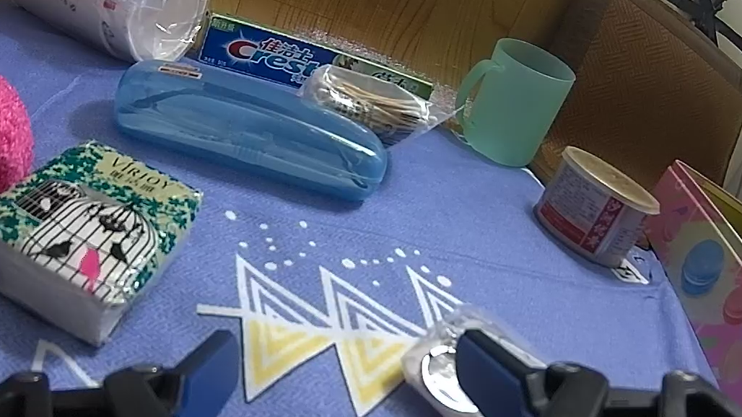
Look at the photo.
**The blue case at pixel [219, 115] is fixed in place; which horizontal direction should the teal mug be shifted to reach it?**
Left.

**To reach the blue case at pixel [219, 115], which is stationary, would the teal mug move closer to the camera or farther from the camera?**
Closer.

